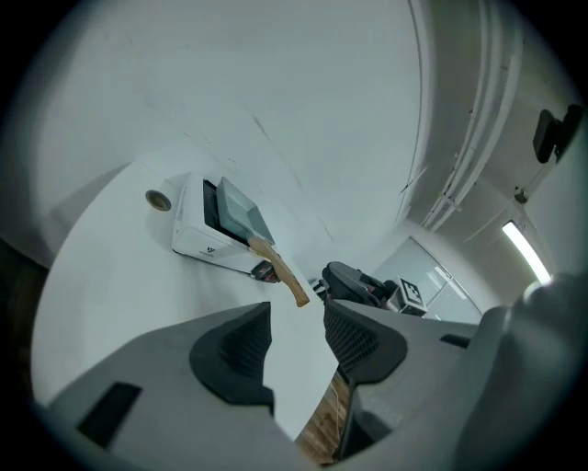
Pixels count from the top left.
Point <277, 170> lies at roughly 0.493 metres from the camera.
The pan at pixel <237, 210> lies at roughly 0.423 metres from the camera.
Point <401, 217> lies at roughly 2.049 metres from the camera.
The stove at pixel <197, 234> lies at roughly 0.208 metres from the camera.
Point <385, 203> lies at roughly 1.268 metres from the camera.
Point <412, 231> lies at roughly 2.217 metres from the camera.
